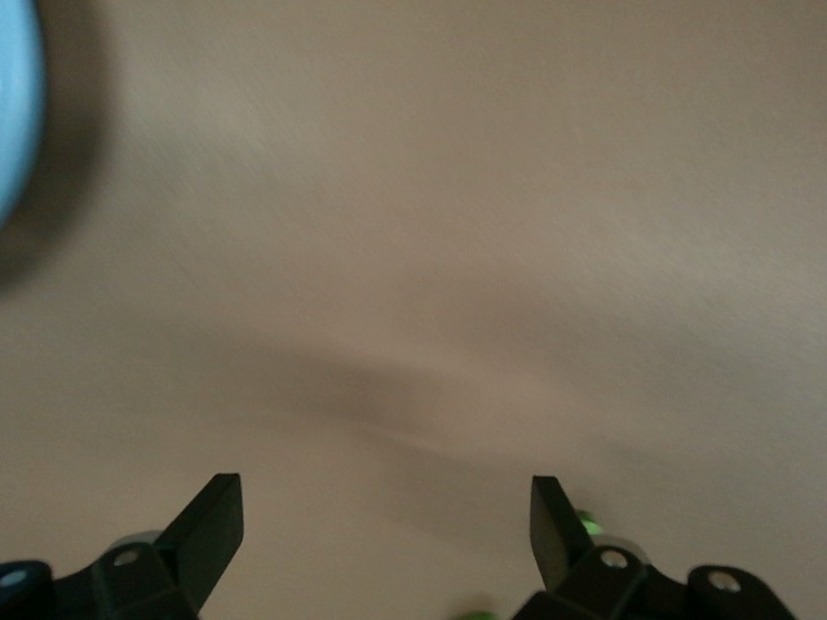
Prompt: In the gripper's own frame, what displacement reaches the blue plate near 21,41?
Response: 0.122 m to the left; 0.153 m up; 0.016 m forward

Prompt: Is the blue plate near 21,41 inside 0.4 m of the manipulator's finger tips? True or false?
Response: true

